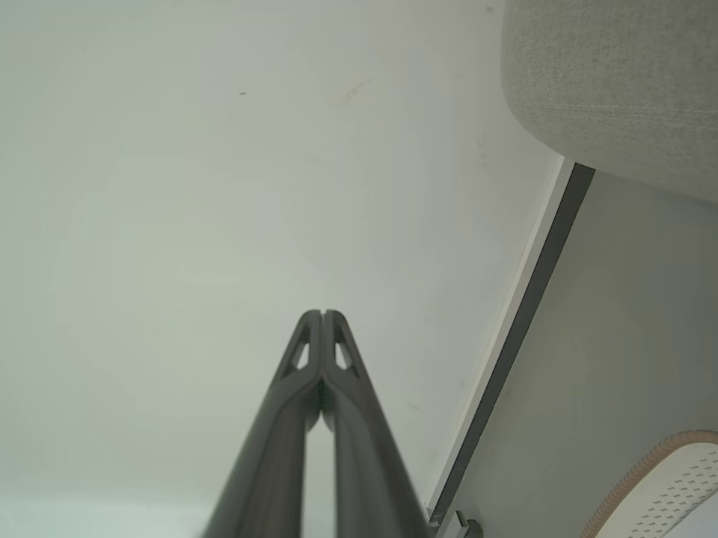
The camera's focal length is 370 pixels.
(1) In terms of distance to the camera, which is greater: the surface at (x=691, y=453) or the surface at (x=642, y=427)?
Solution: The surface at (x=642, y=427).
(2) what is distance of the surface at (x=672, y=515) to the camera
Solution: 39.6 cm.
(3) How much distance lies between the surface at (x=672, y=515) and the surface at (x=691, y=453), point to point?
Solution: 11.6 cm.
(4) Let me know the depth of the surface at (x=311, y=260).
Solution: 66.6 cm.
